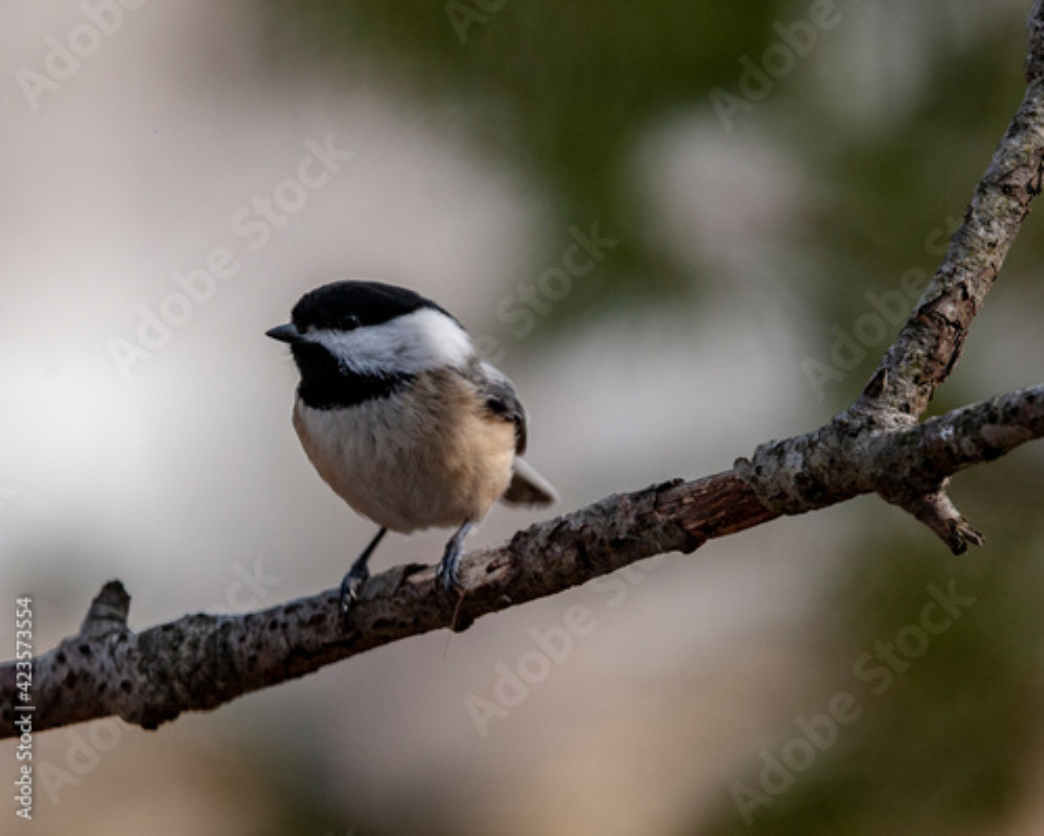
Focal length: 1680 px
Input: How much is the width of the chickadee at pixel (406, 416), in inches?
Output: 2.0 in
Input: What's the depth to the chickadee at pixel (406, 416), in inches?
Output: 17.2 in
